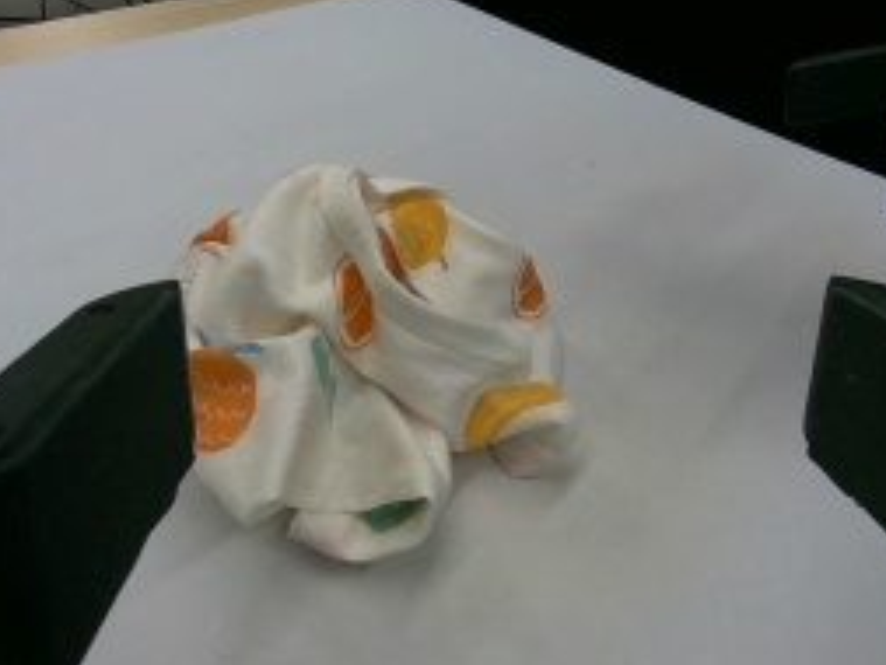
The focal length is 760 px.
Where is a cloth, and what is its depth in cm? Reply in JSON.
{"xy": [376, 365], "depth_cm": 24.3}
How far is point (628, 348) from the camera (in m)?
0.328
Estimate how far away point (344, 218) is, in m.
0.241
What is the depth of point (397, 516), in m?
0.226
